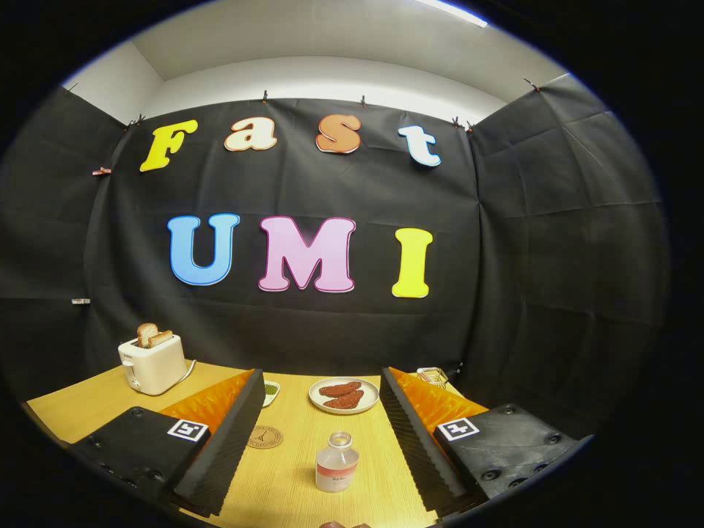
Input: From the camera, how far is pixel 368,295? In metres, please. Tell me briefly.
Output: Roughly 0.846 m from the viewpoint.
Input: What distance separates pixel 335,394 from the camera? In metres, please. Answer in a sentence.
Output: The camera is 0.545 m from pixel 335,394.
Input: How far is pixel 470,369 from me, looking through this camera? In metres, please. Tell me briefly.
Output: 0.881 m.
